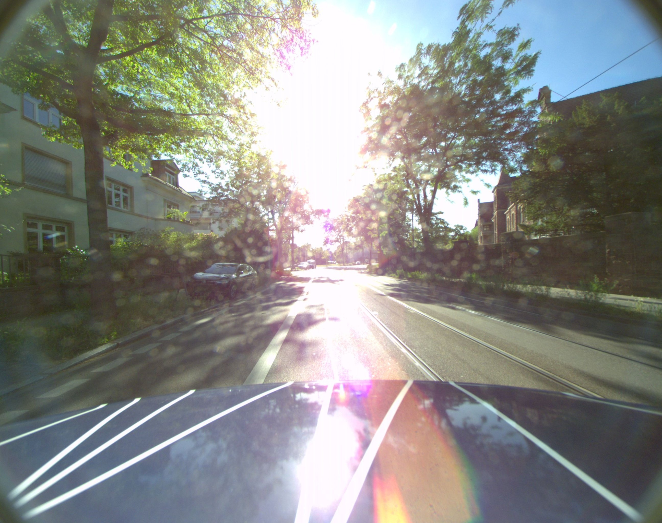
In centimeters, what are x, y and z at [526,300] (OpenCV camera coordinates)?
(692, 130, 830)

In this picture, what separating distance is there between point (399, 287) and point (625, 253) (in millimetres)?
8807

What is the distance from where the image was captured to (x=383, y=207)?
24728 mm

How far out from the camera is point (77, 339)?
4739 millimetres

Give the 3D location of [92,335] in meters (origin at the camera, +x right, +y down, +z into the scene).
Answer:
(-4.99, 1.49, 4.84)

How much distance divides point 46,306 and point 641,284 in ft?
61.1

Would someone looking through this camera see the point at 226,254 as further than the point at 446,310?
Yes

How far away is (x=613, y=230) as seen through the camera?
26.8 ft

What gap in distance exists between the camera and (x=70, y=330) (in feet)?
17.9

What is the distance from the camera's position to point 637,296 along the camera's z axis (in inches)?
298

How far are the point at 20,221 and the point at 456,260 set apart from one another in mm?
24540

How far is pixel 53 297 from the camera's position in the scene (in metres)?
7.14

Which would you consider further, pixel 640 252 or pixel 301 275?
pixel 301 275

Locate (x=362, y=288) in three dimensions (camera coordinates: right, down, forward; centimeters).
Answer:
(176, 145, 1381)

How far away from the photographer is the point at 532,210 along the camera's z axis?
1708 centimetres

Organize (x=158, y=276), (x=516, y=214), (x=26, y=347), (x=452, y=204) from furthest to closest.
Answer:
(x=516, y=214) → (x=452, y=204) → (x=158, y=276) → (x=26, y=347)

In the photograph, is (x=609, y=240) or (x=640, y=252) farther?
(x=609, y=240)

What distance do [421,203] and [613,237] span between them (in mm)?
8300

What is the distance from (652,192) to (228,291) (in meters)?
20.7

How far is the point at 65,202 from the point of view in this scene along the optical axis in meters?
12.1

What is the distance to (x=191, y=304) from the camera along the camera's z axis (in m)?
7.97

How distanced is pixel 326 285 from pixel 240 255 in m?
15.4

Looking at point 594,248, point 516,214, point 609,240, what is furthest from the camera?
point 516,214
